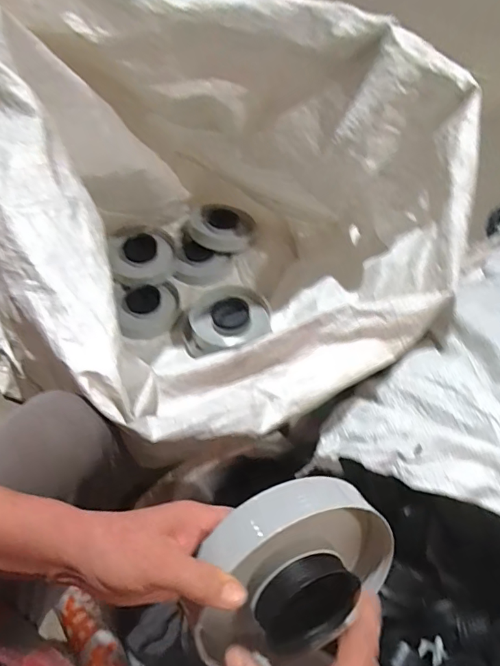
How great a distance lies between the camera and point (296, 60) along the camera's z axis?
767mm

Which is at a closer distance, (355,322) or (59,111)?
(355,322)

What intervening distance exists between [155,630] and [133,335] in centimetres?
59.7

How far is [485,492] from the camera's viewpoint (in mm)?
417

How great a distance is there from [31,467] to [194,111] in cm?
72.5

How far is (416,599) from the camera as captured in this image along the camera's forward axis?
48.3cm

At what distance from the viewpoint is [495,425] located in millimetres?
441

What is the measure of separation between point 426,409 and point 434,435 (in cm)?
4.3

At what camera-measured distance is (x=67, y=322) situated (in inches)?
16.81

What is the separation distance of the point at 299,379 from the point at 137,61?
52.6cm

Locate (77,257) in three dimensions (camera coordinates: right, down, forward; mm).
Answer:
(-165, -68, 464)

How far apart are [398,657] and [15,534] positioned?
1.392ft

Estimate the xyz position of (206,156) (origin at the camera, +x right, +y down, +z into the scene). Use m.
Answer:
(-0.096, -0.381, 1.097)

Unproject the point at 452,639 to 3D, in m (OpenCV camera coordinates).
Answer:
(0.230, 0.351, 0.502)

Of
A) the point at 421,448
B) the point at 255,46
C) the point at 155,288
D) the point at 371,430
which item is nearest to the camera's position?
the point at 421,448

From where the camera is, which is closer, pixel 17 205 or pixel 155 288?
pixel 17 205

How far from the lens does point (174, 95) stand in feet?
2.625

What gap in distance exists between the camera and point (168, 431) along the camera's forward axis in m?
0.445

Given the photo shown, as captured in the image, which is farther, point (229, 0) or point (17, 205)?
point (229, 0)

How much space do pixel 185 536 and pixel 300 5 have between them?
0.704 m

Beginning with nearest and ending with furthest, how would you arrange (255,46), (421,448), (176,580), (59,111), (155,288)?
(176,580) < (421,448) < (59,111) < (255,46) < (155,288)

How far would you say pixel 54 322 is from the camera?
42.8cm

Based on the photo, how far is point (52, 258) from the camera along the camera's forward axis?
0.453 m
